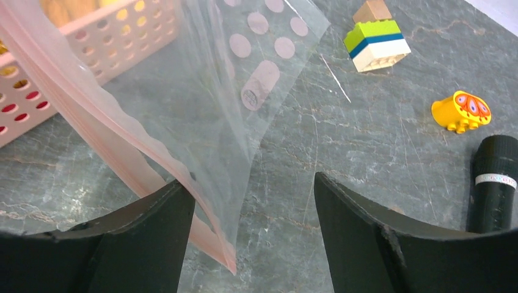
Q1. What's the z-distance of the pink slotted plastic basket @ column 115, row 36 from the camera?
Options: 0.27 m | 0.19 m
A1. 0.19 m

Q2. Which way is the pink slotted plastic basket, left or right of the gripper jaws?
Options: right | left
A2. left

